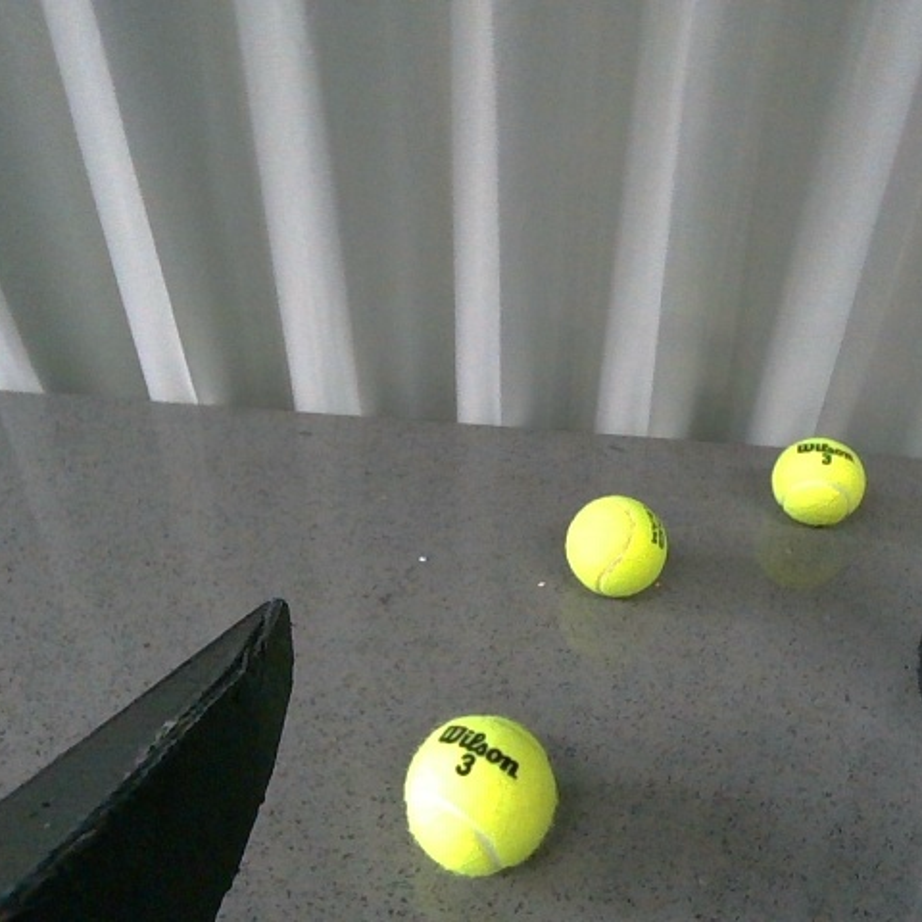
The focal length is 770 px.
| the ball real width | 0.07m |
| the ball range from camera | 0.32m |
